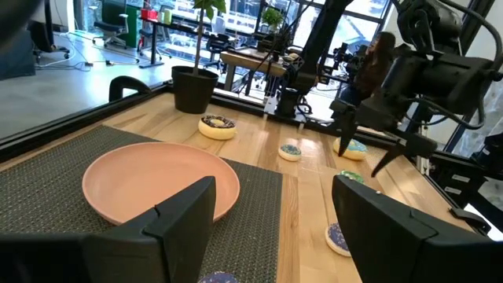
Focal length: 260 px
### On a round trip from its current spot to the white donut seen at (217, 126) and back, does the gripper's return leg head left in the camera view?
No.

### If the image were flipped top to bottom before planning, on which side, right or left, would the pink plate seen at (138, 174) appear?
Left.

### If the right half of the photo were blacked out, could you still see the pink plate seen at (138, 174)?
Yes.

